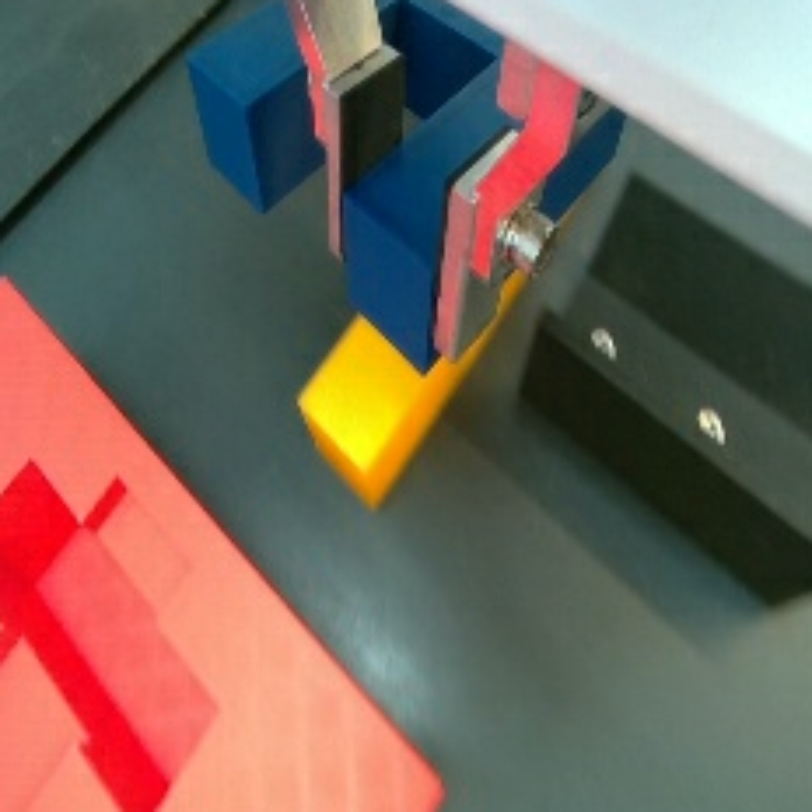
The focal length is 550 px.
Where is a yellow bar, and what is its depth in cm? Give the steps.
Location: (369, 411)
Endpoints: (350, 327), (449, 393)
Size in the image = sqrt((449 - 350)**2 + (393 - 327)**2) = 119 px
Actual size ~ 5.1 cm
Distance = focal length * actual size / size in the image = 550 * 5.1 / 119 = 23.6 cm
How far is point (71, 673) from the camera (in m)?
0.20
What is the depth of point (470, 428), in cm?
25.0
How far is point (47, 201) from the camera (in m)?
0.32
